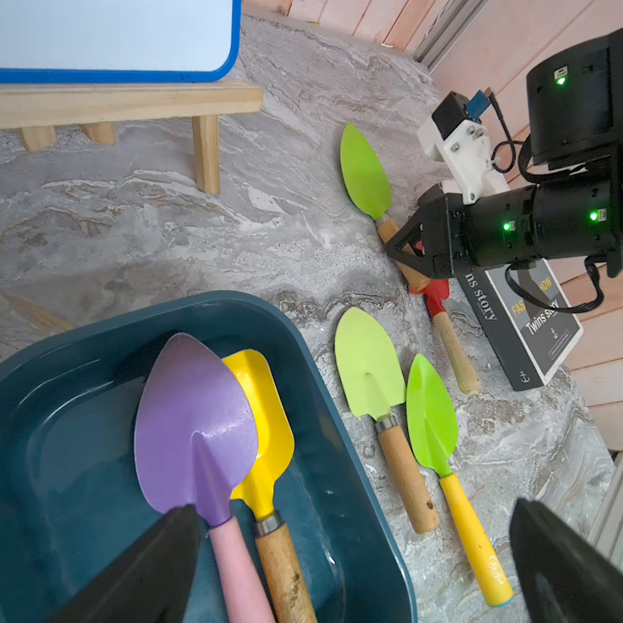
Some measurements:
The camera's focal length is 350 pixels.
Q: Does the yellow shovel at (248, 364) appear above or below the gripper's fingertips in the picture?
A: Above
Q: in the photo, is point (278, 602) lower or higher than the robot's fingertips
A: Lower
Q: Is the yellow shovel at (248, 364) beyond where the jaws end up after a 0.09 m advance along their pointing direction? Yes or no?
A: Yes
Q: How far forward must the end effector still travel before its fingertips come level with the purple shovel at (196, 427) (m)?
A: Approximately 0.104 m
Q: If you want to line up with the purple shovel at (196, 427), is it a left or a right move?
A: Left
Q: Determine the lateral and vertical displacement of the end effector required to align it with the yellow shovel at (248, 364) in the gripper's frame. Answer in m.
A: Left 0.071 m, down 0.042 m
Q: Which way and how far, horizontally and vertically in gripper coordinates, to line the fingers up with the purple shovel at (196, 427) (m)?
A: Left 0.099 m, down 0.067 m
